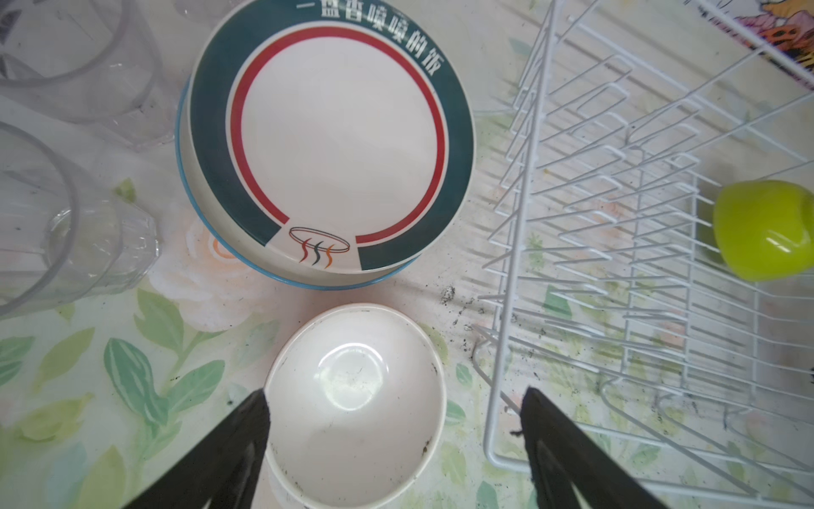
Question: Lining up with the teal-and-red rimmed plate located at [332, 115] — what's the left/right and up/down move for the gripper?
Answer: Jog 4.8 cm left and 7.2 cm up.

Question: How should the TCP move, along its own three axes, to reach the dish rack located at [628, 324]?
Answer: Shift 23.4 cm right, 10.5 cm down and 15.6 cm forward.

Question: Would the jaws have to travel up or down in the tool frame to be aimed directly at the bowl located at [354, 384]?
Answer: In the tool frame, pointing straight at the bowl located at [354, 384] requires the gripper to move down.

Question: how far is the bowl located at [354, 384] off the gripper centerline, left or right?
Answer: It's 3.2 cm left.

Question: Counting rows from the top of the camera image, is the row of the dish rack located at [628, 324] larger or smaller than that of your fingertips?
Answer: The row number is smaller for the dish rack located at [628, 324].

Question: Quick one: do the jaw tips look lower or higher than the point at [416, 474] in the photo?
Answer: In the photo, the jaw tips appear higher than the point at [416, 474].

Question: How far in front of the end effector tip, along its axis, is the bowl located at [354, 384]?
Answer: That'd be 10.0 cm.

